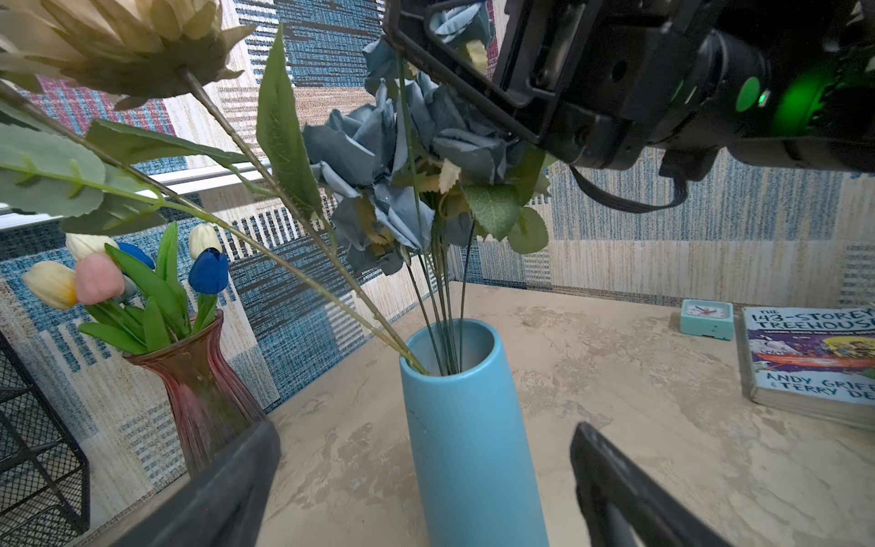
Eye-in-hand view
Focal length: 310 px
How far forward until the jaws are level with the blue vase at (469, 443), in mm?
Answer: 56mm
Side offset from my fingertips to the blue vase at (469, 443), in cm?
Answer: right 3.1cm
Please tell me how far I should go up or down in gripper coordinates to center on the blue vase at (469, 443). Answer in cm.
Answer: down 8.3cm
